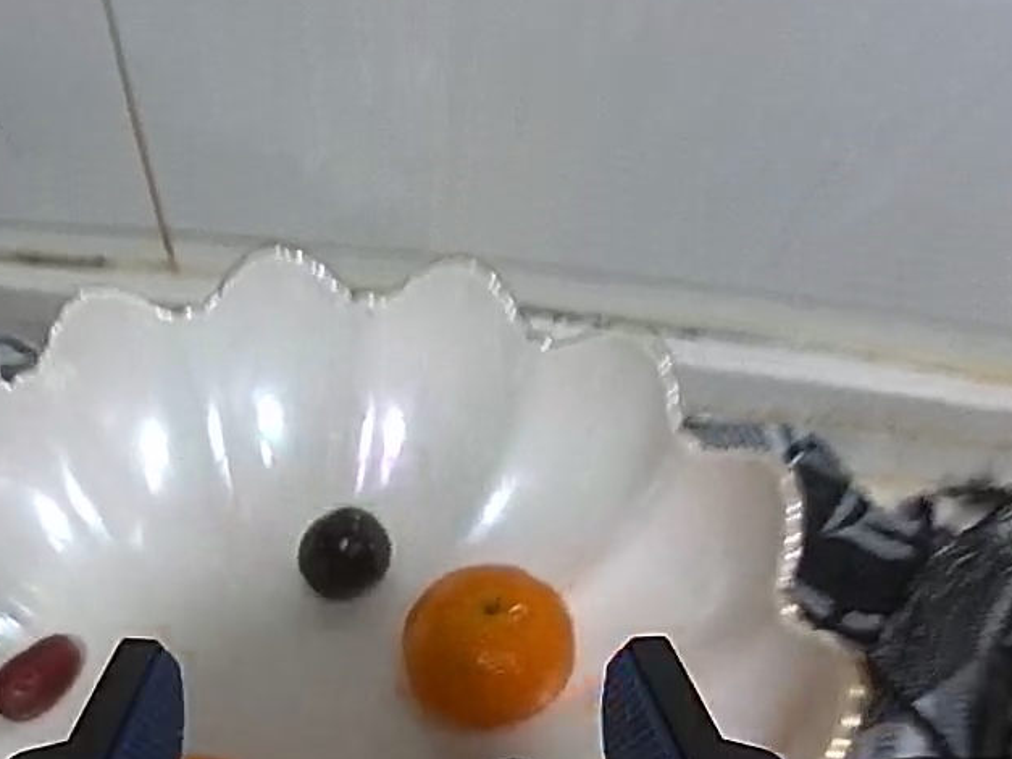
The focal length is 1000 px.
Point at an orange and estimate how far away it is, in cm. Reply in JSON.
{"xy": [489, 638], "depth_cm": 25.0}
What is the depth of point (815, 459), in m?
0.307
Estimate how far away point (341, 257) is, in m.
0.349
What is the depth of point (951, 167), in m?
0.256
